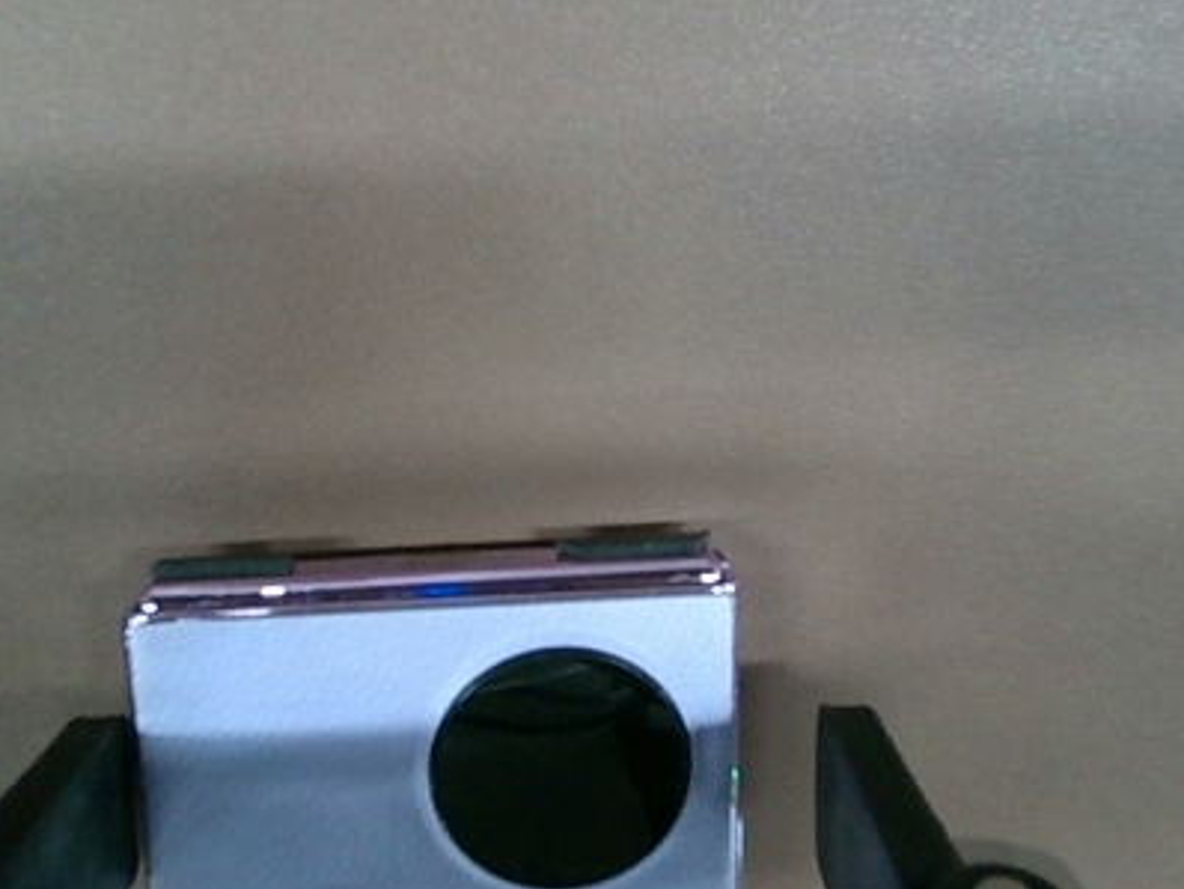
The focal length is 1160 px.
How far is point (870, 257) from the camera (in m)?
0.150
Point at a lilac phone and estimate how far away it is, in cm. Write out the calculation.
Position in the image: (438, 777)
Edge pixels: (144, 767), (736, 767)
Span in pixels = 736 − 144 = 592 px
Real span ≈ 7.4 cm
Distance from the camera = focal length × real span / span in pixels = 1160 × 7.4 / 592 = 14.5 cm
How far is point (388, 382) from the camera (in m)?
0.149
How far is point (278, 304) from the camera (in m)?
0.146
